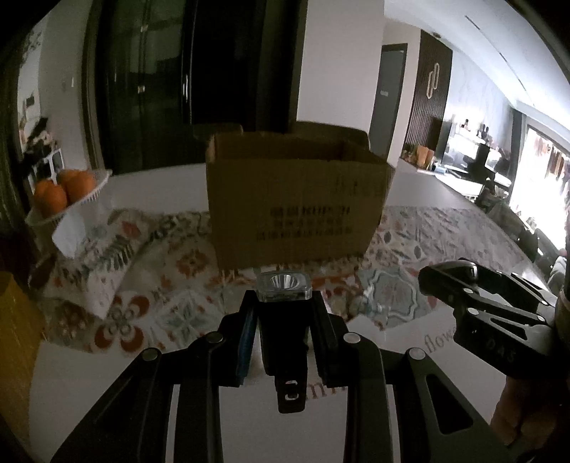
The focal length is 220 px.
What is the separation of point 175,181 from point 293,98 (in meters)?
1.095

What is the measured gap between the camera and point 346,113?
1332 mm

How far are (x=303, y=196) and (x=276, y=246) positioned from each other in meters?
0.076

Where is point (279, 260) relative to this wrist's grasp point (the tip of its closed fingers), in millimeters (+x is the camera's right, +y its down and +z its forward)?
(-4, -10, 166)

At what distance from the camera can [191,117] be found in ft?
4.060

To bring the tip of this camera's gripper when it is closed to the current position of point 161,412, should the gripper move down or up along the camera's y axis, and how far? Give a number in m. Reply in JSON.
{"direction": "down", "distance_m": 0.019}

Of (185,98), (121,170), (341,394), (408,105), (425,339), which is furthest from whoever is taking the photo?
(408,105)

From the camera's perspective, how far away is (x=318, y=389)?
0.577ft

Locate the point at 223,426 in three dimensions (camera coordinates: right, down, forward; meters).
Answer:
(-0.053, 0.165, 0.139)

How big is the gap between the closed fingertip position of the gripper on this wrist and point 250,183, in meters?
0.129

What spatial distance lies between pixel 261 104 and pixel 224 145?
4.507ft

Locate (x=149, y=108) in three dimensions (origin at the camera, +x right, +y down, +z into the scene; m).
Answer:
(-0.926, -0.927, 1.099)

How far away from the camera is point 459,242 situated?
39.7 centimetres

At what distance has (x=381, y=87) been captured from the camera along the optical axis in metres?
2.508

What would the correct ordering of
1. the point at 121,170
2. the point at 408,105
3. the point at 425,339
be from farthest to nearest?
1. the point at 408,105
2. the point at 121,170
3. the point at 425,339

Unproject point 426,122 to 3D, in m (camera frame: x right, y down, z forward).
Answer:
(1.939, -1.606, 2.147)

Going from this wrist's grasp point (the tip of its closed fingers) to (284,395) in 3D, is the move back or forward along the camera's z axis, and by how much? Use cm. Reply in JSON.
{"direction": "back", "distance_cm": 4.1}

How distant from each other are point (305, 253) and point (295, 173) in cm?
12.1

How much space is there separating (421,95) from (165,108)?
2.826 m

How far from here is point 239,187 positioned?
0.213m

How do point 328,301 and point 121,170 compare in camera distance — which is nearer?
point 328,301

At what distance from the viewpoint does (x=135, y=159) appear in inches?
51.34

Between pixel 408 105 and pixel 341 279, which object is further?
pixel 408 105

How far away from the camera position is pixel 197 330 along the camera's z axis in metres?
0.216

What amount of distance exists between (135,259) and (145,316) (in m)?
0.112

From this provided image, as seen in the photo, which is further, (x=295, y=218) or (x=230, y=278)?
(x=230, y=278)

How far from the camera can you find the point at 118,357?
167 mm
